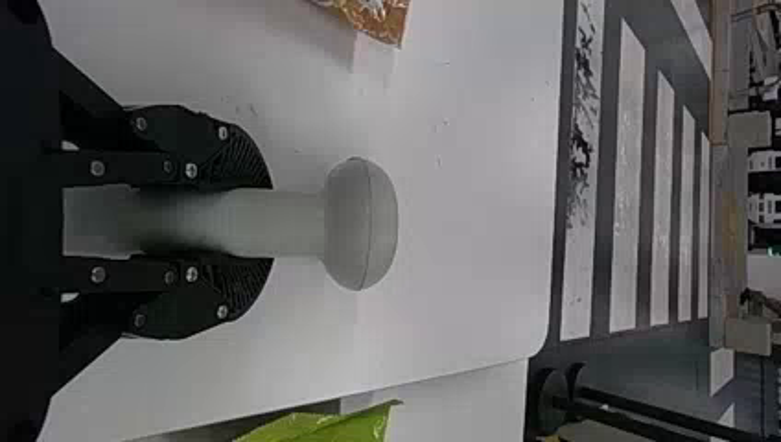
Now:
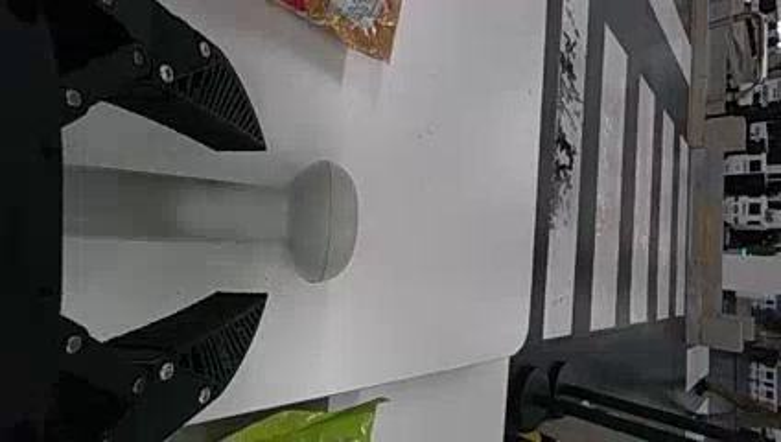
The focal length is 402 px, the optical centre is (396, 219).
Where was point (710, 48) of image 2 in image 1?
[732, 42]
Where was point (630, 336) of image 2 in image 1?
[651, 338]
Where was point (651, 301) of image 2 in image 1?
[672, 302]
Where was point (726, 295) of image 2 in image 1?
[752, 296]
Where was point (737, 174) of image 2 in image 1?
[762, 170]
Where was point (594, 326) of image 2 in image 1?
[613, 328]
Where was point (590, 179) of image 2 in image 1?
[608, 178]
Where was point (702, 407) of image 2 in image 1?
[728, 413]
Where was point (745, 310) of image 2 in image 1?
[771, 312]
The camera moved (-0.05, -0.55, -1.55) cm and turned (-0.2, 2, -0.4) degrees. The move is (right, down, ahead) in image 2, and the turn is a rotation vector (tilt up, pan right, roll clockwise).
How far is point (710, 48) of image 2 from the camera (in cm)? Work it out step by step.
Match in image 1: (732, 42)
Lens distortion: small
Without the rotation = (732, 42) rotated by (0.2, -2, 0.4) degrees = (710, 48)
Shift in x = 710 - 710 = 0 px, too small to triangulate
Depth by eye ~ 556.8 cm
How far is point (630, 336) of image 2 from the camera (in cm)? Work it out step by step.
Match in image 1: (651, 338)
Lens distortion: small
Without the rotation = (651, 338) rotated by (0.2, -2, 0.4) degrees = (631, 336)
Shift in x = 631 - 630 = 1 px, too small to triangulate
Depth by eye ~ 338.8 cm
